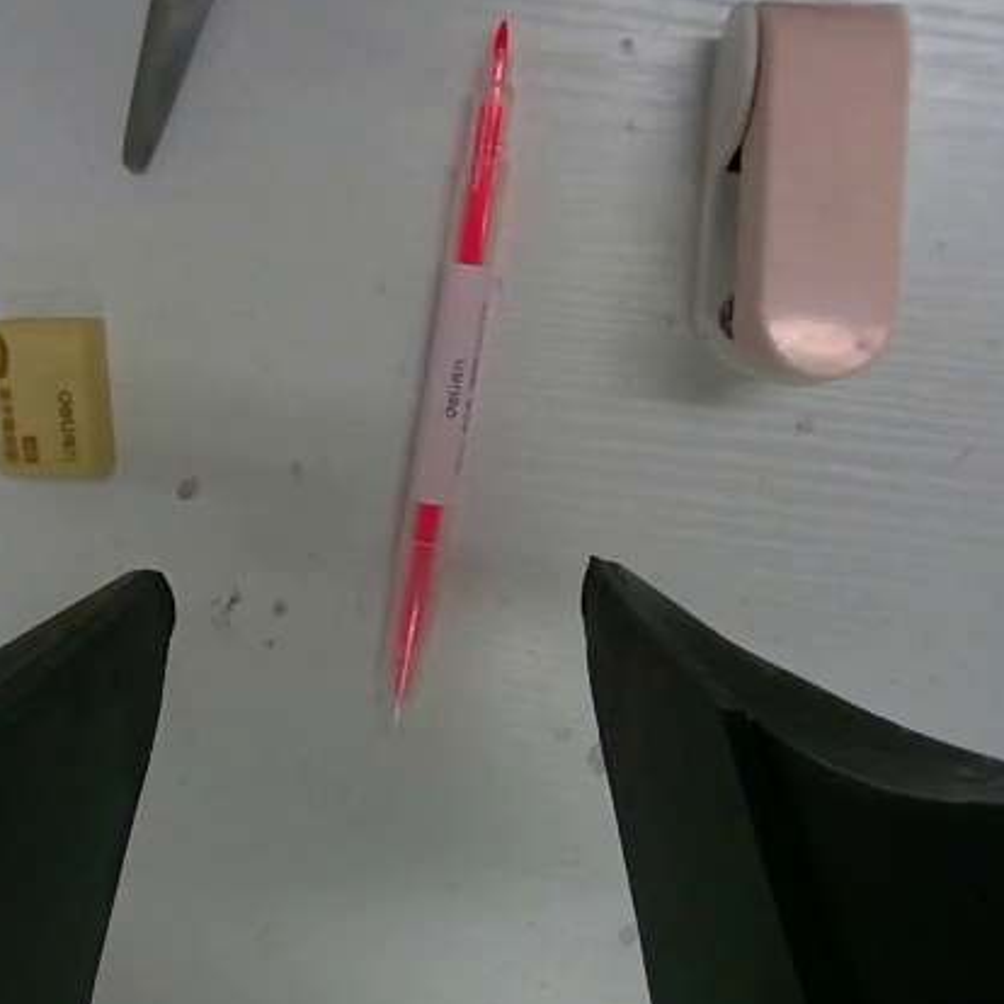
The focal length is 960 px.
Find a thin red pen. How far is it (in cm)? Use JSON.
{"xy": [466, 280], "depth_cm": 18.7}
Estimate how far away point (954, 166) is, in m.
0.181
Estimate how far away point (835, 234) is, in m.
0.151
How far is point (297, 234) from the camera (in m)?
0.195
